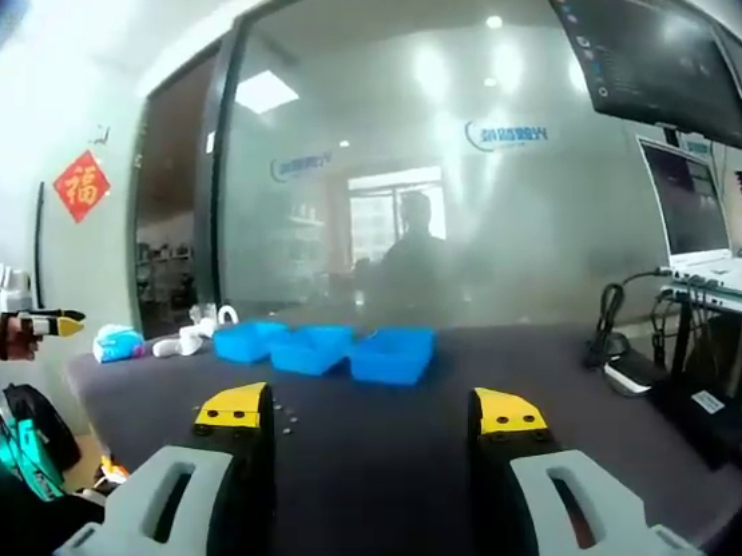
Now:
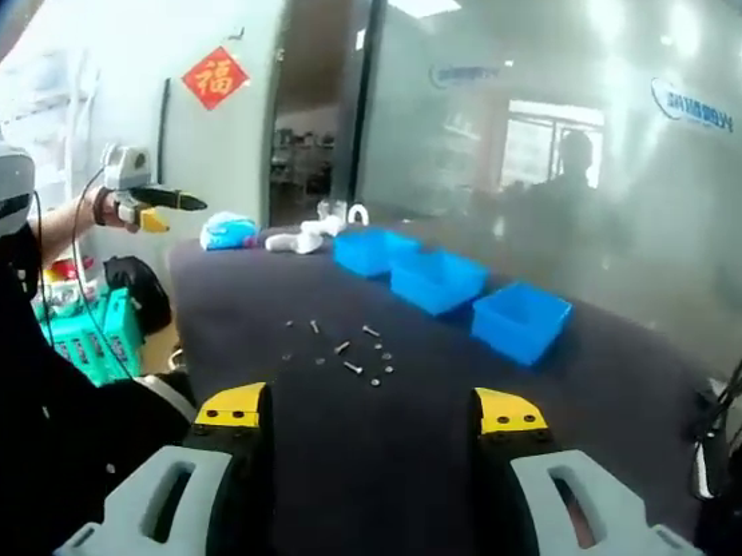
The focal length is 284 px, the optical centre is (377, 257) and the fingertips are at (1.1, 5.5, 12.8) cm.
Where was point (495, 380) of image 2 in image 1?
[387, 402]
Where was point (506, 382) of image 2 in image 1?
[397, 401]
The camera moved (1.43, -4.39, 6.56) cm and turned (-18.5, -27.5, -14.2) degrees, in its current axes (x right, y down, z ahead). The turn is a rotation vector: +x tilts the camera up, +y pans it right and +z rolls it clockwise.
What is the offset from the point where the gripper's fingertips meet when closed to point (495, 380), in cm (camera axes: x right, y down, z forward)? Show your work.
Same point in image 1: (387, 402)
Lens distortion: large, but it has little effect on this depth
Corrected for the turn = (387, 402) rotated by (18.5, 27.5, 14.2) degrees = (500, 324)
Parallax in y = 324 - 380 = -56 px
Pixels from centre = 324 - 257 = 67 px
Depth = (focal length × move down - pixels from centre × move ahead) / parallax = (284 × (-4.39) - 67 × 6.56) / (-56) = (-1246.76 - 439.52) / (-56) = -1686.28 / (-56) = 30.1 cm
Right of the camera ≈ 14.4 cm
Down from the camera ≈ 14.9 cm
Offset = (right, down, depth) - fingertips = (14.4, 14.9, 30.1) - (1.1, 5.5, 12.8) = (13.3, 9.4, 17.3) cm
Between the fingers? no
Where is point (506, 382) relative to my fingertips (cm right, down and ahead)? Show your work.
Same point in image 1: (397, 401)
Lens distortion: too large to triangulate
Depth by eye ≈ 29.5 cm
Right of the camera ≈ 15.6 cm
Down from the camera ≈ 15.2 cm
Offset = (right, down, depth) - fingertips = (15.6, 15.2, 29.5) - (1.1, 5.5, 12.8) = (14.5, 9.7, 16.7) cm
Between the fingers? no
